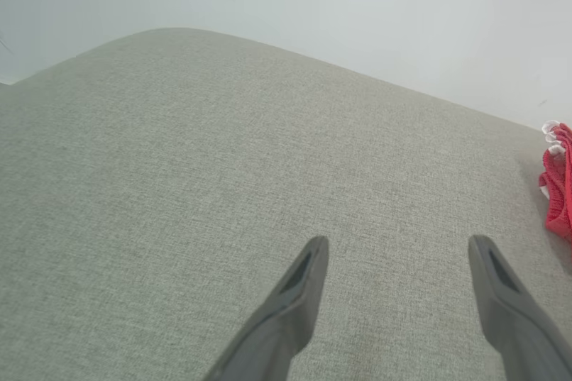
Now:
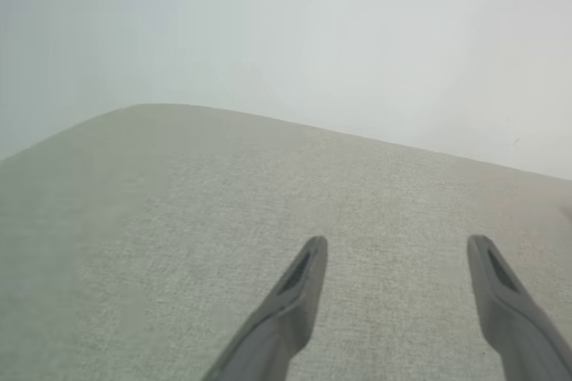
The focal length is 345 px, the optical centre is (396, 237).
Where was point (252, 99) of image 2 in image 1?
[278, 31]
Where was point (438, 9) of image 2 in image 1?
out of view
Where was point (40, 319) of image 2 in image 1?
[85, 225]
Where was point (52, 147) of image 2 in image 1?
[85, 64]
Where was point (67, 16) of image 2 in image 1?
out of view
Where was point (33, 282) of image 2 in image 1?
[76, 191]
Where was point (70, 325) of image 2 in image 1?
[113, 232]
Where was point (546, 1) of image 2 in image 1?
out of view
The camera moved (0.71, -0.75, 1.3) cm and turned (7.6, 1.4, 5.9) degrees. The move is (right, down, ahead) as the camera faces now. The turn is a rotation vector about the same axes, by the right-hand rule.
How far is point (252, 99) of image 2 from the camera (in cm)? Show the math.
In image 1: (278, 31)
Lens distortion: small
Corrected for the turn = (278, 31) rotated by (-7.6, -1.4, -5.9) degrees = (259, 100)
Disparity in x = 259 - 252 = 7 px, too small to triangulate
Depth: about 61.0 cm
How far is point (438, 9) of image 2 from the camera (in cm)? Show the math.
In image 1: out of view, so can't triangulate
Depth: about 54.0 cm
